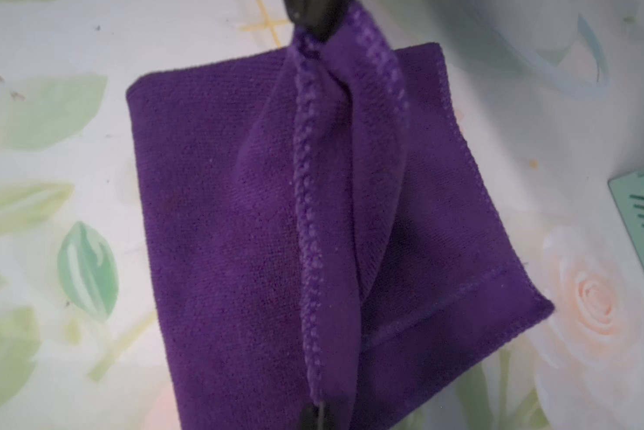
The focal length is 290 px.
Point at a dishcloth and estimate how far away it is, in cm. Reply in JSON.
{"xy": [226, 248], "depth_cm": 12.7}
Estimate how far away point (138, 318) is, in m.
0.12
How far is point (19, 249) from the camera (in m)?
0.11
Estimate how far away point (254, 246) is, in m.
0.13
